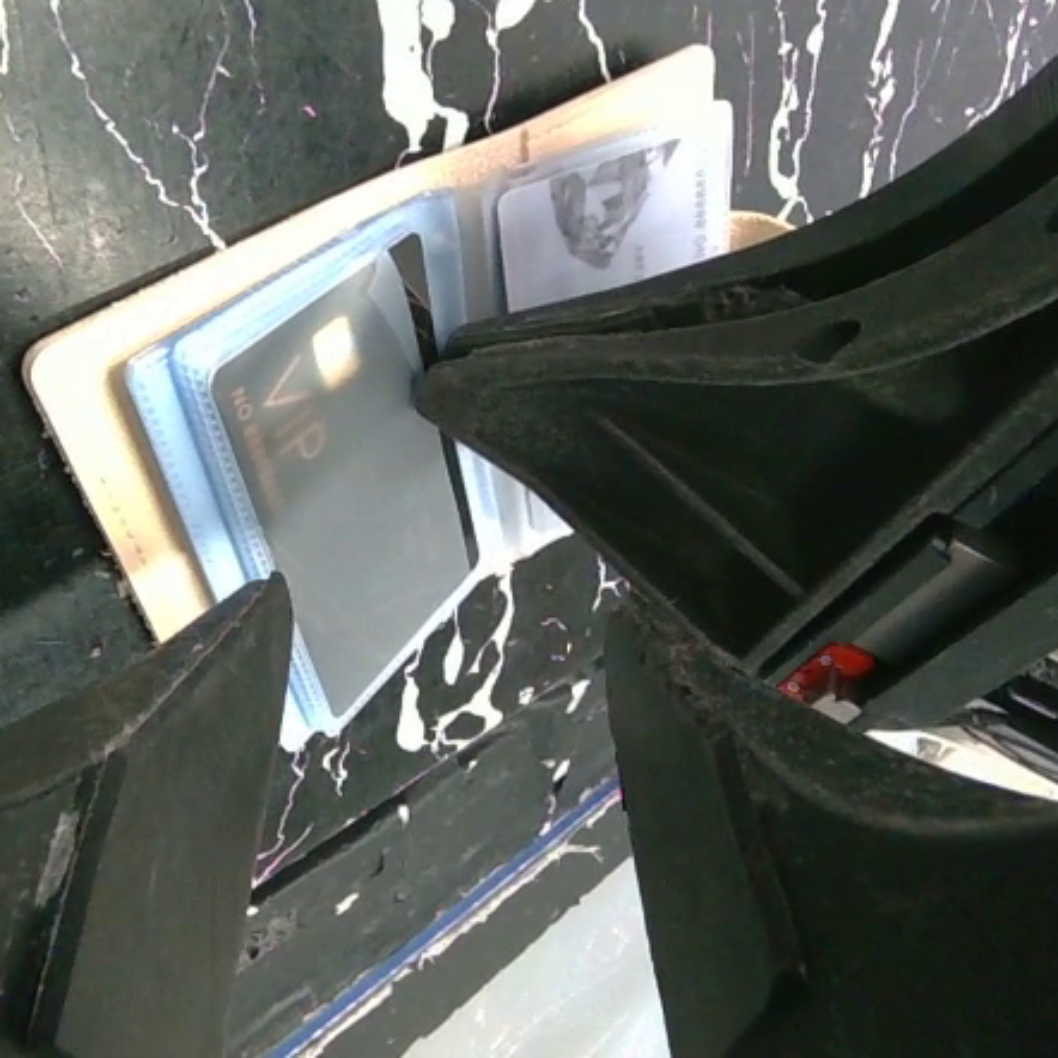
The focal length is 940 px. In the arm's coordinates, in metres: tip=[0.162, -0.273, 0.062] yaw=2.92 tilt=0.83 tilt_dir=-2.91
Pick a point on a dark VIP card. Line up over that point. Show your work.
Dark VIP card: pixel (353, 477)
Spot straight below the gripper: (298, 516)
Offset right in the image ~ 0.013 m
Offset up in the image ~ 0.003 m
Image right, in the arm's axes = (cos(yaw), sin(yaw)) = (cos(2.92), sin(2.92)) = (-0.976, 0.220)
Image up, in the arm's axes = (-sin(yaw), cos(yaw)) = (-0.220, -0.976)
Move = offset right * image right + offset up * image up = 0.013 * (-0.976, 0.220) + 0.003 * (-0.220, -0.976) = (-0.013, 0.000) m
New position = tip + move = (0.162, -0.273) + (-0.013, 0.000) = (0.149, -0.273) m
Distance to move = sqrt((-0.013)**2 + 0.000**2) = 0.013 m
Lined up to begin with (within 0.02 m)? 0.013 < 0.02, so yes
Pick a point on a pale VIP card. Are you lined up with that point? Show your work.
Pale VIP card: pixel (611, 221)
Spot straight below the gripper: (298, 516)
Offset right in the image ~ 0.081 m
Offset up in the image ~ 0.040 m
Image right, in the arm's axes = (cos(yaw), sin(yaw)) = (cos(2.92), sin(2.92)) = (-0.976, 0.220)
Image up, in the arm's axes = (-sin(yaw), cos(yaw)) = (-0.220, -0.976)
Move = offset right * image right + offset up * image up = 0.081 * (-0.976, 0.220) + 0.040 * (-0.220, -0.976) = (-0.088, -0.021) m
New position = tip + move = (0.162, -0.273) + (-0.088, -0.021) = (0.074, -0.294) m
Distance to move = sqrt((-0.088)**2 + (-0.021)**2) = 0.090 m
Lined up (within 0.02 m)? 0.090 >= 0.02, so no
